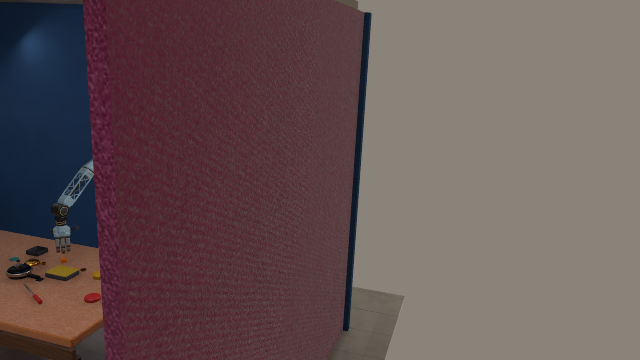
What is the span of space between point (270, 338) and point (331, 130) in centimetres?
125.4

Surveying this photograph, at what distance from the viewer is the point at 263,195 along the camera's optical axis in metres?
2.11

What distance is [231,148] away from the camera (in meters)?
1.77

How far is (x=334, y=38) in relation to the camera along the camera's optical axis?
9.330 feet

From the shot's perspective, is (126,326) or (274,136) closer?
(126,326)

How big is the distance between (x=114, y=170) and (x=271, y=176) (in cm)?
101.4

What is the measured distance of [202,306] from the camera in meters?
1.70

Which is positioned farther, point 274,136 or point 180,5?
point 274,136

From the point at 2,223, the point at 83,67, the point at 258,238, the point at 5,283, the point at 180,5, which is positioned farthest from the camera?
the point at 2,223

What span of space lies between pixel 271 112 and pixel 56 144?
10.655 ft

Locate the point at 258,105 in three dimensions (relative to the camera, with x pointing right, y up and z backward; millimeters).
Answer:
(-238, 288, -1949)

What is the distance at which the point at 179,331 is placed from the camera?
62.05 inches

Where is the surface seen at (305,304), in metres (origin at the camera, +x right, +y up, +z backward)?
(-0.084, -0.722, -2.925)

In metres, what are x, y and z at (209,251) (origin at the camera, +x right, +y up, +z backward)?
(-0.373, -0.242, -1.705)

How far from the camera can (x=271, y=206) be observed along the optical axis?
87.08 inches

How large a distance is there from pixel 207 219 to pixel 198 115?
352mm

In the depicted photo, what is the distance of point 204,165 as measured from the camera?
5.257ft

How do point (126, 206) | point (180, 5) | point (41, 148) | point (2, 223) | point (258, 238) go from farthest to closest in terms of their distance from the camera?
1. point (2, 223)
2. point (41, 148)
3. point (258, 238)
4. point (180, 5)
5. point (126, 206)

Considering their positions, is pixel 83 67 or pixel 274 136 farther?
pixel 83 67

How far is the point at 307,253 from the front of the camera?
2.84 metres

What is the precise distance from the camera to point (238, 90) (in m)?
1.77

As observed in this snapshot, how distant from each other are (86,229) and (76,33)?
68.20 inches

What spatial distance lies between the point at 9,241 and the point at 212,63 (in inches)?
114.68
